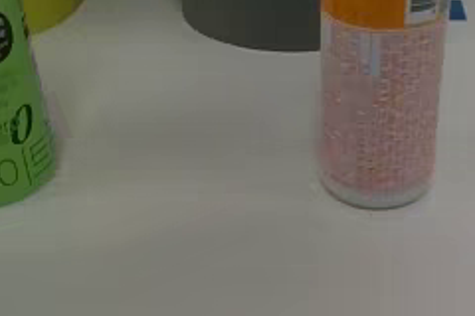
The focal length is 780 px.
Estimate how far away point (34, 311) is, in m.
0.29
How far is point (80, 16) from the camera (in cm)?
52.0
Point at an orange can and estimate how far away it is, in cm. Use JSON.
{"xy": [386, 40], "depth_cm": 29.9}
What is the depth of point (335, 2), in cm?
29.9
